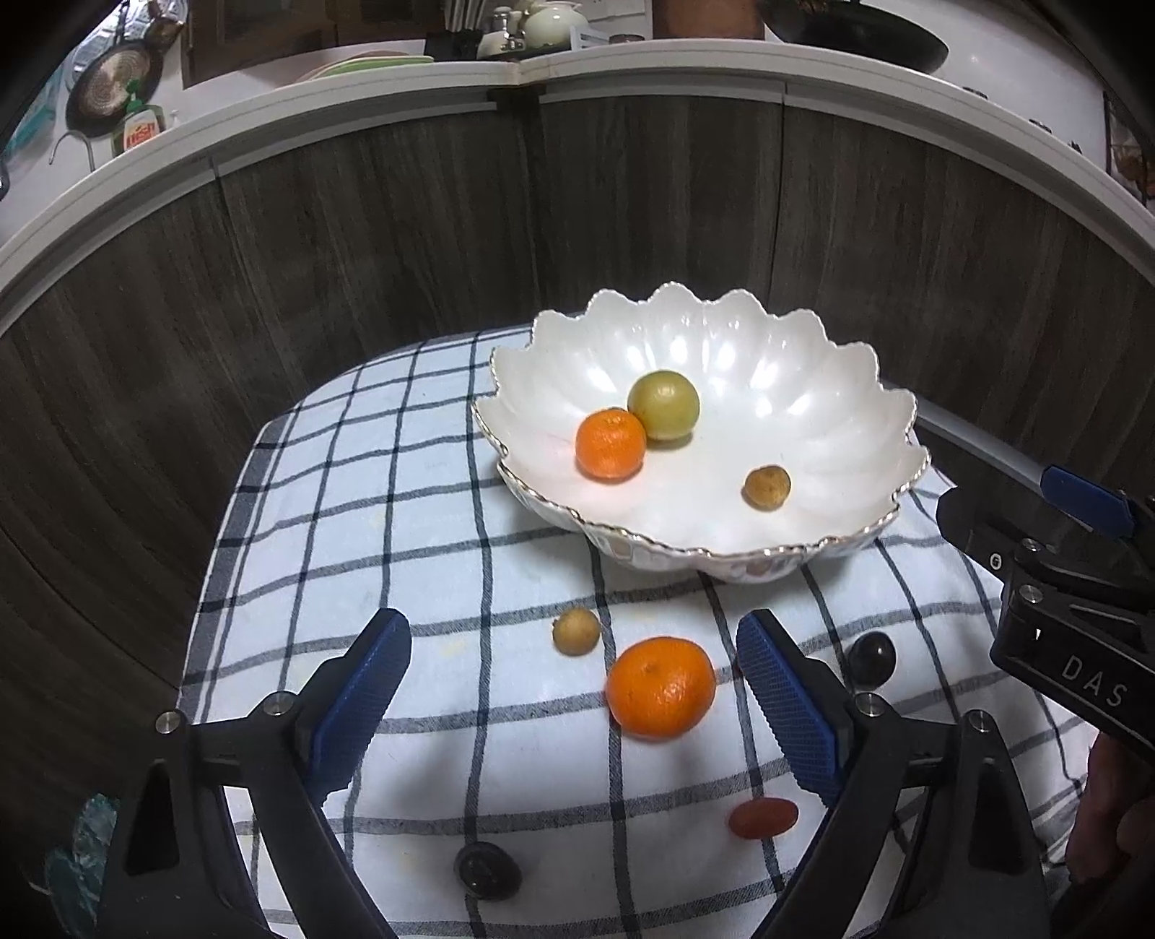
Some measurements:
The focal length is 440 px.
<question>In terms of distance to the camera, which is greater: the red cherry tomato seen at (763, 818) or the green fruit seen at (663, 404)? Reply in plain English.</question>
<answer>The farther one is the green fruit.</answer>
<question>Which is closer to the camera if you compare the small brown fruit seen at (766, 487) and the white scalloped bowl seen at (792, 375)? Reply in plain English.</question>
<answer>The small brown fruit sits closer.</answer>
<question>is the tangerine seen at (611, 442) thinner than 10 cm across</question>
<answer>Yes</answer>
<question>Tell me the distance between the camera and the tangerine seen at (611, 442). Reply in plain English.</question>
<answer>It's about 26 cm away.</answer>
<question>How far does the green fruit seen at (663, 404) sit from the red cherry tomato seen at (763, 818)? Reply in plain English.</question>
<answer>~24 cm</answer>
